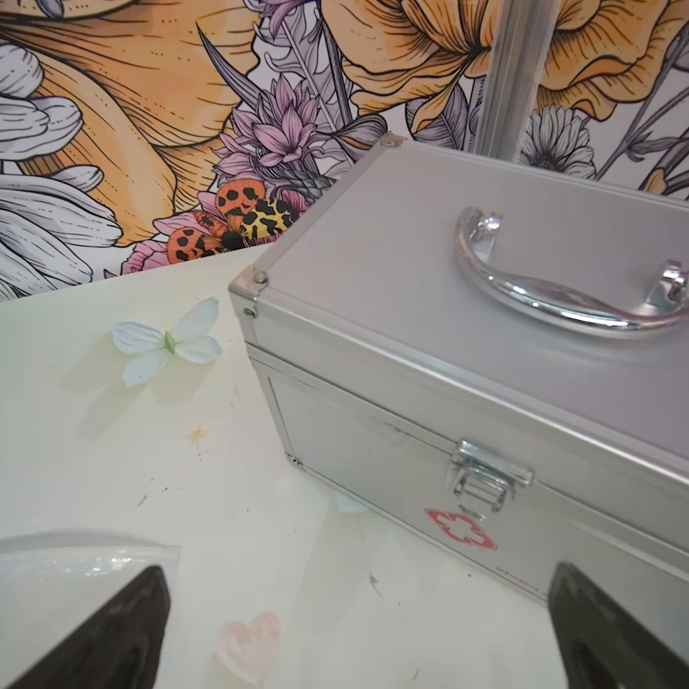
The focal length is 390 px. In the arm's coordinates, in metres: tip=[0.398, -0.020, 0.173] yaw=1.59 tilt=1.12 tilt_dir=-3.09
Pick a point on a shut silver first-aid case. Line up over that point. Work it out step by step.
Shut silver first-aid case: at (591, 370)
Where the gripper would land: (374, 639)
Gap right in the image ≈ 0.080 m
Gap up in the image ≈ 0.061 m
Image right, in the arm's axes = (cos(yaw), sin(yaw)) = (cos(1.59), sin(1.59)) = (-0.019, 1.000)
Image up, in the arm's axes = (-sin(yaw), cos(yaw)) = (-1.000, -0.019)
Move = gap right × image right + gap up × image up = 0.080 × (-0.019, 1.000) + 0.061 × (-1.000, -0.019) = (-0.063, 0.079) m
Target = tip + move = (0.398, -0.020) + (-0.063, 0.079) = (0.335, 0.059) m
Length of the move = √((-0.063)² + 0.079²) = 0.101 m
Lined up already (within 0.02 m)? 0.101 ≥ 0.02, so no
